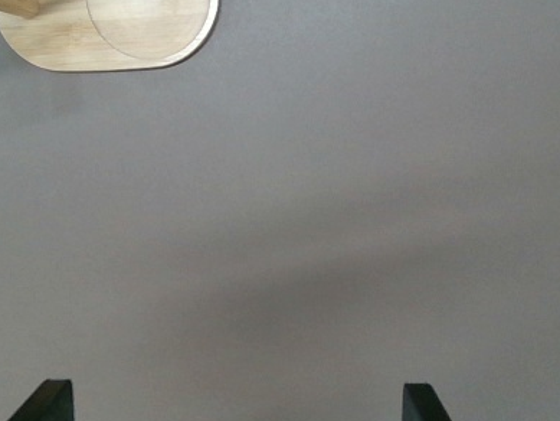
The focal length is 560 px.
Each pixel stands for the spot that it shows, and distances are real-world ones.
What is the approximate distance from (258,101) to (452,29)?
197mm

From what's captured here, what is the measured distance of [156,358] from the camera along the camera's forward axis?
601mm

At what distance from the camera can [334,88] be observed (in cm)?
53.7

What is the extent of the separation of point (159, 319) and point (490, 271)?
34.5 cm

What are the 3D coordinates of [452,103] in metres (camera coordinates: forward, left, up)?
(0.535, -0.167, 0.104)

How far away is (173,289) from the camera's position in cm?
58.4

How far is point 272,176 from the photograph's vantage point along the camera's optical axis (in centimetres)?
55.6

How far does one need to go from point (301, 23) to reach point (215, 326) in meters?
0.319

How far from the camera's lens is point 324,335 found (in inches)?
23.20

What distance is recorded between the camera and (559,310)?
1.889 feet

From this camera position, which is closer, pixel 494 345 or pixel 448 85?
pixel 448 85

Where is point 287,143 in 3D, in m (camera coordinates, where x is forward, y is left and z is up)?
(0.549, -0.007, 0.066)

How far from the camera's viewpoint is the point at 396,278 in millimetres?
574

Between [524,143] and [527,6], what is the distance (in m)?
0.129

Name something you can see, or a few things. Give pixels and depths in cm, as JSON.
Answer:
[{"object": "rack", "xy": [120, 2], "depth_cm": 51.9}]

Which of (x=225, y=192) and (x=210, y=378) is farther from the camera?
(x=210, y=378)

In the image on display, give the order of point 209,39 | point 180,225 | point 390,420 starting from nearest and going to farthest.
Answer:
1. point 209,39
2. point 180,225
3. point 390,420

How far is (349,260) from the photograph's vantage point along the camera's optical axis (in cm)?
57.1
